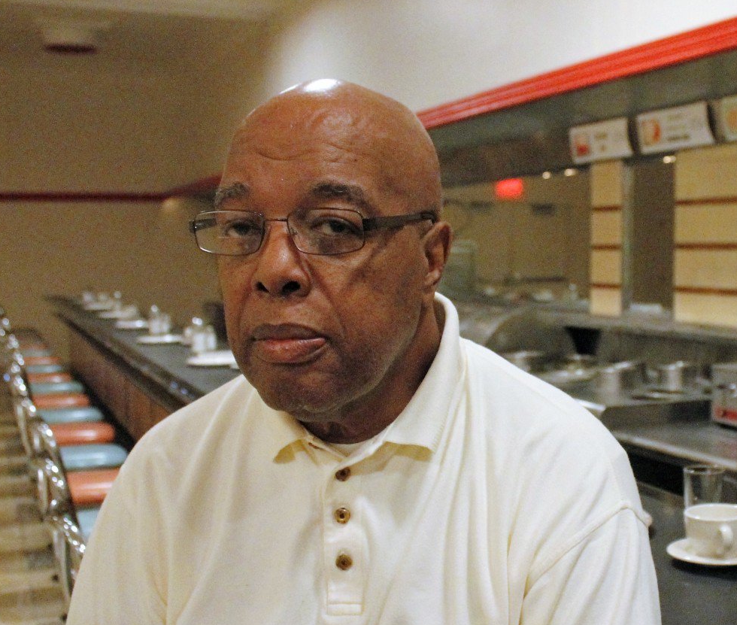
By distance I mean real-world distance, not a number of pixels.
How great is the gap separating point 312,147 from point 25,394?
351 centimetres

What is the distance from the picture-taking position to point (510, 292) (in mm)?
8043

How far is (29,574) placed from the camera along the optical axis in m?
4.63

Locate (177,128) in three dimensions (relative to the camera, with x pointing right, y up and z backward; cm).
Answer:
(-255, 246, -1232)

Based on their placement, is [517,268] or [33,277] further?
[33,277]

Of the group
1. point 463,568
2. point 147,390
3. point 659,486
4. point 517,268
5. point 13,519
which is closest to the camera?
point 463,568

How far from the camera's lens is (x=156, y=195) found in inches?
490

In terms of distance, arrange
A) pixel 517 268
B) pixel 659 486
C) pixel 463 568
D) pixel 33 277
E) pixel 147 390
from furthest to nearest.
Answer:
pixel 33 277, pixel 517 268, pixel 147 390, pixel 659 486, pixel 463 568

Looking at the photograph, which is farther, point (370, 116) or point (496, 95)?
point (496, 95)

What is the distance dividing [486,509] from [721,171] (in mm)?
5063

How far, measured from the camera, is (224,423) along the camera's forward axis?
1.26 meters

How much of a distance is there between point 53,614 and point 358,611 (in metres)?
3.49

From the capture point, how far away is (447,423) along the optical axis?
1.13m

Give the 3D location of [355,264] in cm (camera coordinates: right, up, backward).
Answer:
(-2, 6, -106)

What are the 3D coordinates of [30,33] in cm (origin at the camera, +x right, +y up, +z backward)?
(-362, 299, -990)

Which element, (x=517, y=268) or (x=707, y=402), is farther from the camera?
(x=517, y=268)

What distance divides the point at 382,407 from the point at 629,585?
0.35 m

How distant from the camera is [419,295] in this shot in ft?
3.71

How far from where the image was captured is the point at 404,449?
44.2 inches

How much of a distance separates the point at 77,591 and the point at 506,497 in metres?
0.59

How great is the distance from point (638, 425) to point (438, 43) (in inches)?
98.4

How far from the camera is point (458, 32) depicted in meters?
4.94

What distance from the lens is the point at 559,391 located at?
3.92 feet
